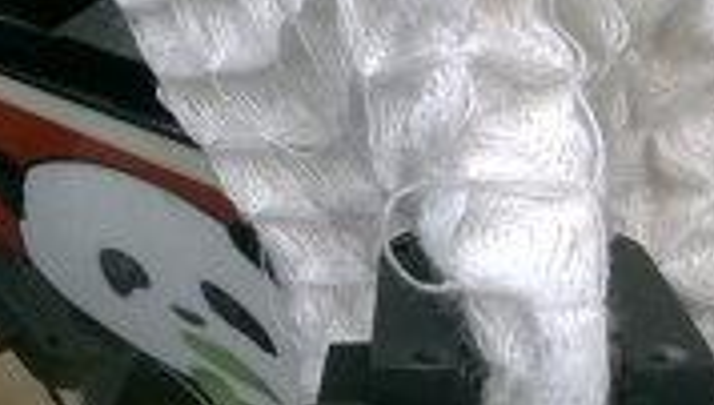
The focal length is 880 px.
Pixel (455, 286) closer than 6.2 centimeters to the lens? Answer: No
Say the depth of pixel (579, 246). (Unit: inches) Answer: 3.2 inches
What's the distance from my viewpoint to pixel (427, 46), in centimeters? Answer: 8.6 centimeters
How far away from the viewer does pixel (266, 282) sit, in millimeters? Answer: 147 millimeters
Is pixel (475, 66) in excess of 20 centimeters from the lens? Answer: No
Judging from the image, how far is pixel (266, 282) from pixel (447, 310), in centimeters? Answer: 6.7 centimeters
